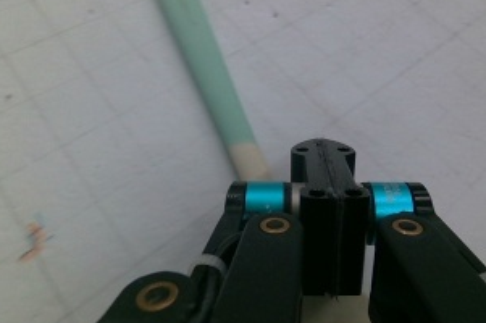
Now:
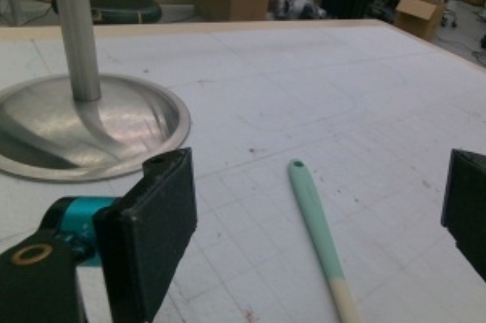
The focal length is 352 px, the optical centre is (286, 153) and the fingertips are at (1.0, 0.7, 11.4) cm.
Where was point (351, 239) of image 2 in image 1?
[251, 81]
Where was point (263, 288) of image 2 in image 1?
[72, 182]
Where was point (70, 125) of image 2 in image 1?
out of view
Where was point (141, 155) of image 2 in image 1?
out of view
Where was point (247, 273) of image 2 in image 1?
[48, 159]
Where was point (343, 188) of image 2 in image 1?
out of view
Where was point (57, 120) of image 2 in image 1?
out of view
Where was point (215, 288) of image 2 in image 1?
out of view
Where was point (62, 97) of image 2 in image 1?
out of view
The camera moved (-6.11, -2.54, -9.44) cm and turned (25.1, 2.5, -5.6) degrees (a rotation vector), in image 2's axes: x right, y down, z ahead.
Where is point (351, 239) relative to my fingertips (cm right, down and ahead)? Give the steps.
In image 1: (251, 81)
Lens distortion: small
Corrected for the turn = (251, 81) rotated by (-25.1, -2.5, 5.6) degrees = (235, 234)
Disparity in x = 235 − 351 = -116 px
Pixels from centre = 235 − 286 = -51 px
Depth = (focal length × move right − pixels from centre × move ahead) / disparity = (352 × (-6.11) − (-51) × (-9.44)) / (-116) = (-2150.72 − 481.44) / (-116) = -2632.16 / (-116) = 22.7 cm
Right of the camera = (x − centre x) × depth / focal length = (351 − 286) × 22.7 / 352 = 4.2 cm
Down from the camera = (y − centre y) × depth / focal length = (239 − 153) × 22.7 / 352 = 5.5 cm
Offset = (right, down, depth) − fingertips = (4.2, 5.5, 22.7) − (1.0, 0.7, 11.4) = (3.2, 4.8, 11.3) cm
If I closed now, would that point be between the fingertips? no
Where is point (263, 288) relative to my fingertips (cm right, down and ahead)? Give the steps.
In image 1: (72, 182)
Lens distortion: small
Corrected for the turn = (72, 182) rotated by (-25.1, -2.5, 5.6) degrees = (9, 331)
Disparity in x = 9 − 263 = -254 px
Pixels from centre = 9 − 286 = -277 px
Depth = (focal length × move right − pixels from centre × move ahead) / disparity = (352 × (-6.11) − (-277) × (-9.44)) / (-254) = (-2150.72 − 2614.88) / (-254) = -4765.6 / (-254) = 18.8 cm
Right of the camera = (x − centre x) × depth / focal length = (263 − 286) × 18.8 / 352 = -1.2 cm
Down from the camera = (y − centre y) × depth / focal length = (288 − 153) × 18.8 / 352 = 7.2 cm
Offset = (right, down, depth) − fingertips = (-1.2, 7.2, 18.8) − (1.0, 0.7, 11.4) = (-2.2, 6.5, 7.4) cm
If I closed now, would that point be between the fingertips? no
